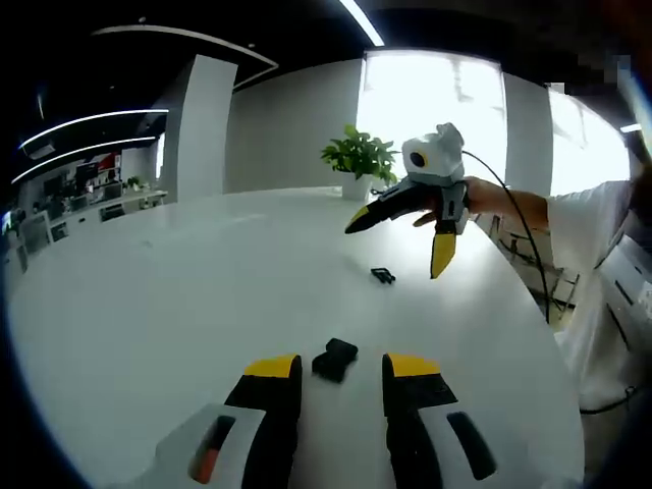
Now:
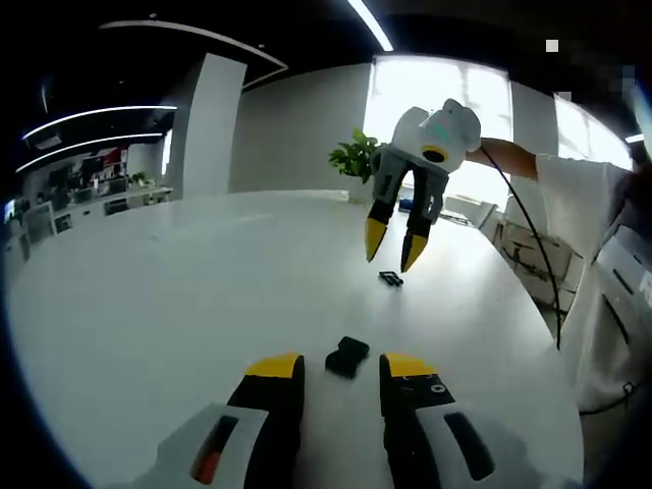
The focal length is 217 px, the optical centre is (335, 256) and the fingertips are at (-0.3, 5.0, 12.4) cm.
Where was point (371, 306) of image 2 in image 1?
[363, 304]
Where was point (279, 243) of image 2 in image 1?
[270, 243]
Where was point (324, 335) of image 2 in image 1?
[317, 336]
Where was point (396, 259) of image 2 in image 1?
[388, 255]
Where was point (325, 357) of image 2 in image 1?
[312, 359]
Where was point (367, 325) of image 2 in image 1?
[359, 324]
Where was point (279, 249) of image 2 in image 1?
[270, 248]
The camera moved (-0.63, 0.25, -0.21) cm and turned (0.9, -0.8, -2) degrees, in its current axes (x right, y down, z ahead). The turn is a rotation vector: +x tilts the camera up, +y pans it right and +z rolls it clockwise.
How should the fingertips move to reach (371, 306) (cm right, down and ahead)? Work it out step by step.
In image 1: (363, 304)
Lens distortion: small
Without the rotation = (363, 304) rotated by (-0.9, 0.8, 2) degrees = (364, 309)
Disparity in x = 364 - 371 = -7 px, too small to triangulate
Depth ~ 19.5 cm
Right of the camera = (x - centre x) * depth / focal length = (371 - 335) * 19.5 / 217 = 3.2 cm
Down from the camera = (y - centre y) * depth / focal length = (306 - 256) * 19.5 / 217 = 4.5 cm
From the fingertips = (right, down, depth) - fingertips = (3.2, 4.5, 19.5) - (-0.3, 5.0, 12.4) = (3.5, -0.5, 7.1) cm
Between the fingers? no
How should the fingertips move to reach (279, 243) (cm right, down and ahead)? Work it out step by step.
In image 1: (270, 243)
Lens distortion: small
Without the rotation = (270, 243) rotated by (-0.9, 0.8, 2) degrees = (274, 244)
Disparity in x = 274 - 279 = -5 px, too small to triangulate
Depth ~ 32.6 cm
Right of the camera ~ -8.6 cm
Down from the camera ~ -1.9 cm
From the fingertips = (right, down, depth) - fingertips = (-8.6, -1.9, 32.6) - (-0.3, 5.0, 12.4) = (-8.3, -6.9, 20.2) cm
Between the fingers? no
